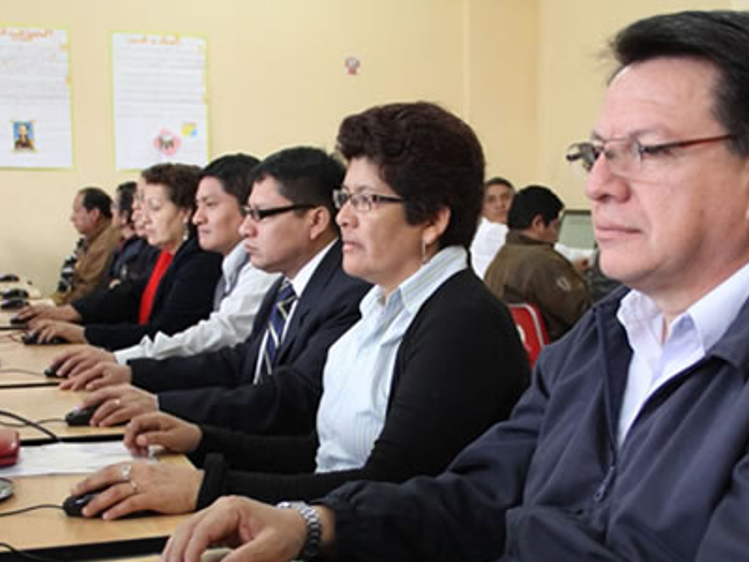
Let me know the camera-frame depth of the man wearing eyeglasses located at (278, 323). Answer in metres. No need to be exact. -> 3.4
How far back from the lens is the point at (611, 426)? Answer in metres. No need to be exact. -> 1.8
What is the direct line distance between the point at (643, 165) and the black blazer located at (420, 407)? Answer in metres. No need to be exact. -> 0.7
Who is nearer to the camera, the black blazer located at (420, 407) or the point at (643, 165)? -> point at (643, 165)
